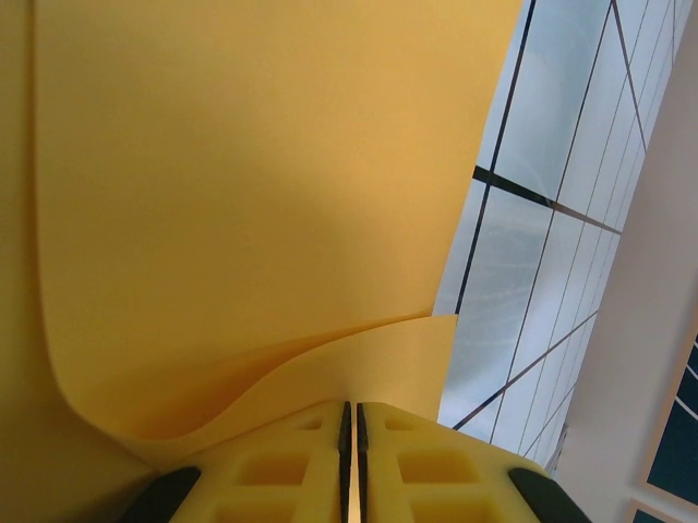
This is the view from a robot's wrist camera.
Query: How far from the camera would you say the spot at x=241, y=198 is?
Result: Roughly 6.4 cm
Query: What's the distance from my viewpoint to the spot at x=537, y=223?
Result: Roughly 19.9 cm
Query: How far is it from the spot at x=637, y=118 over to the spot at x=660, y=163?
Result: Roughly 23.1 cm
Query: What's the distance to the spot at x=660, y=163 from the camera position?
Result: Roughly 55.8 cm
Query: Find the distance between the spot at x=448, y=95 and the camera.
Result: Roughly 10.3 cm
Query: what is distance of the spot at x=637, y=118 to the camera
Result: Roughly 38.2 cm
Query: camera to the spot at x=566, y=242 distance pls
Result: Roughly 26.6 cm
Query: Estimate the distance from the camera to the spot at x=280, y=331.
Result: Roughly 7.7 cm
